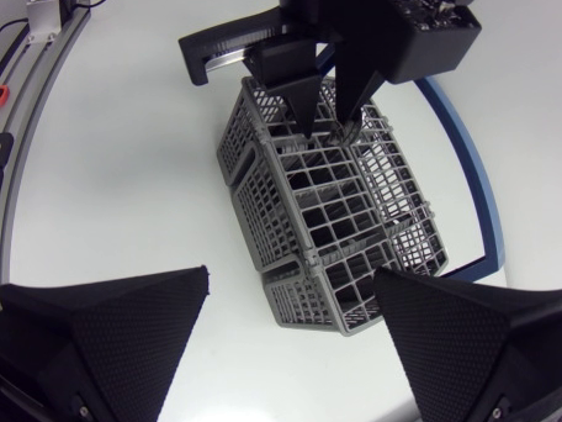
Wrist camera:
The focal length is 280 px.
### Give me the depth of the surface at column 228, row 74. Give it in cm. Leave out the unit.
36.9

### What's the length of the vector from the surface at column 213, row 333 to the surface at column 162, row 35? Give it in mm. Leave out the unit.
421

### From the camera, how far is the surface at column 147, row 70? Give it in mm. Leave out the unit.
317

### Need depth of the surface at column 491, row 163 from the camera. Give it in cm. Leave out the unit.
56.0

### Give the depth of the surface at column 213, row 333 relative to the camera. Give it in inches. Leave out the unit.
9.8

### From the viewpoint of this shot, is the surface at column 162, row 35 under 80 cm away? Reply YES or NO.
YES

